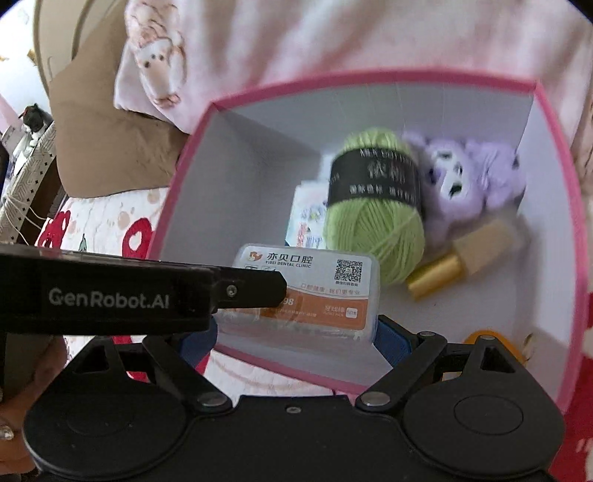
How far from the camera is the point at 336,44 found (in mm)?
172

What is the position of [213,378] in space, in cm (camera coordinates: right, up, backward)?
(-8.2, -12.7, -25.7)

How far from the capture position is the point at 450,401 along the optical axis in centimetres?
5.0

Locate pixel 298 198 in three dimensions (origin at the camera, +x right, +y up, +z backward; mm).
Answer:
(5, 51, -249)

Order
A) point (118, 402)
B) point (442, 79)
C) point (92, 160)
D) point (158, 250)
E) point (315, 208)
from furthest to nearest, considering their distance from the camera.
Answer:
point (92, 160) > point (315, 208) > point (158, 250) > point (442, 79) > point (118, 402)

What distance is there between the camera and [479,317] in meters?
0.18

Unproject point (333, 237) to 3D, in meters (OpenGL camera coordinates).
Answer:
(0.028, 0.012, -0.190)

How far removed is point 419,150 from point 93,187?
1.971ft

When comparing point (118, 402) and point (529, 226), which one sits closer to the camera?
point (118, 402)

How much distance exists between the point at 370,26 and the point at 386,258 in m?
0.18

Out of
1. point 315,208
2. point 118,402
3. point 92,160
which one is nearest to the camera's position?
point 118,402

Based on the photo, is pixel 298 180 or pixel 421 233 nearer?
pixel 421 233

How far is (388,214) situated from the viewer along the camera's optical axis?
0.17 meters

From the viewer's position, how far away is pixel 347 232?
0.594ft

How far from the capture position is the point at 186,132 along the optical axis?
0.31 m

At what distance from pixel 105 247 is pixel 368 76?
48.2 cm

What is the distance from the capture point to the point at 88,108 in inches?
13.29

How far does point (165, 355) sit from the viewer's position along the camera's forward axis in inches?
2.85

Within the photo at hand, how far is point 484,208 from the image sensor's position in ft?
0.58

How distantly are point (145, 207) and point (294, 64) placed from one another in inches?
12.66

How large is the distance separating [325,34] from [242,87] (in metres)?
0.10

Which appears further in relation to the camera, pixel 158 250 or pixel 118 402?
pixel 158 250

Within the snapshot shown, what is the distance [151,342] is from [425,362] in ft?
0.28
